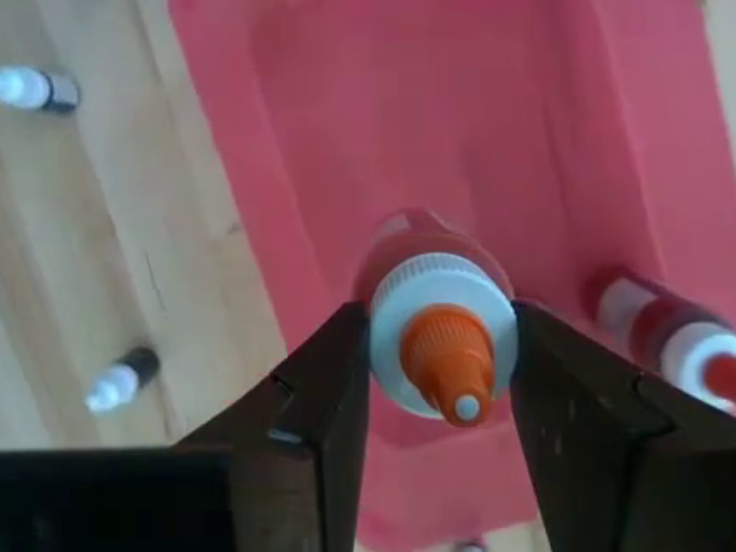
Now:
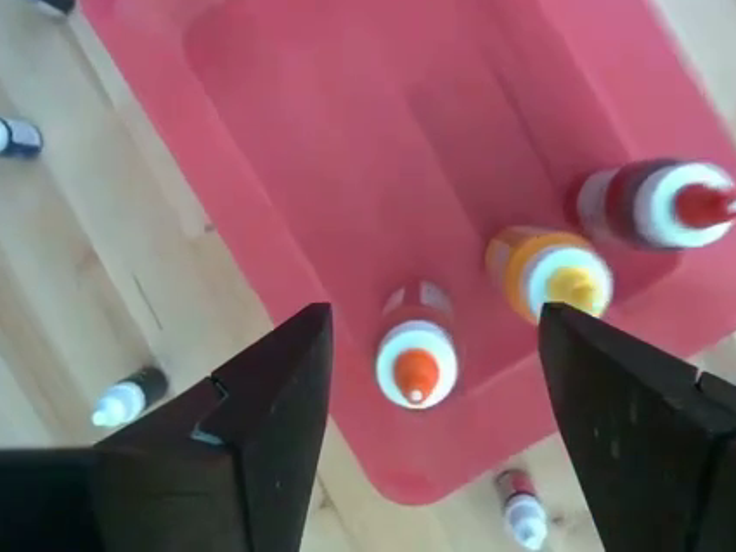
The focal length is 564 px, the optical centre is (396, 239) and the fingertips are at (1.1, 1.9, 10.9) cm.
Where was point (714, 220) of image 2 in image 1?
out of view
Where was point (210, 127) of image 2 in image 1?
[259, 130]
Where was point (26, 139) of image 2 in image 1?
[65, 97]
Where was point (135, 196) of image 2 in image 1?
[166, 179]
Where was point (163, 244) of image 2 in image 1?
[185, 235]
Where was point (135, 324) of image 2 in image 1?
[138, 303]
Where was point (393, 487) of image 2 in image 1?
[369, 532]
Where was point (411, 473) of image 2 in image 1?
[387, 520]
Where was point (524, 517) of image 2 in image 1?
out of view
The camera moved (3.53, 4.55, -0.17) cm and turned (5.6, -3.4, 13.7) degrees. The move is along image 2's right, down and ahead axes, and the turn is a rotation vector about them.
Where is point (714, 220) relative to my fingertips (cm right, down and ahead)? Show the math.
Same point in image 1: out of view, so can't triangulate
Depth ≈ 17.0 cm
Right of the camera = (x − centre x) × depth ÷ focal length = (714 − 396) × 17.0 ÷ 564 = 9.6 cm
Down from the camera = (y − centre y) × depth ÷ focal length = (220 − 239) × 17.0 ÷ 564 = -0.6 cm
From the fingertips = (right, down, depth) − fingertips = (9.6, -0.6, 17.0) − (1.1, 1.9, 10.9) = (8.5, -2.5, 6.1) cm
Between the fingers? no
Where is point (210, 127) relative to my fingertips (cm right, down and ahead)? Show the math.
Same point in image 1: (259, 130)
Lens distortion: small
With the camera's turn undone = (259, 130) rotated by (-5.6, 3.4, -13.7) degrees = (280, 217)
Shift in y = 217 − 127 = 90 px
Pixels from centre = 217 − 239 = -22 px
Depth = (focal length × move down − pixels from centre × move ahead) ÷ shift = (564 × 4.55 − (-22) × (-0.17)) ÷ 90 = (2566.2 − 3.74) ÷ 90 = 2562.46 ÷ 90 = 28.5 cm
Right of the camera = (x − centre x) × depth ÷ focal length = (210 − 396) × 28.5 ÷ 564 = -9.4 cm
Down from the camera = (y − centre y) × depth ÷ focal length = (127 − 239) × 28.5 ÷ 564 = -5.7 cm
From the fingertips = (right, down, depth) − fingertips = (-9.4, -5.7, 28.5) − (1.1, 1.9, 10.9) = (-10.5, -7.6, 17.6) cm
Between the fingers? no
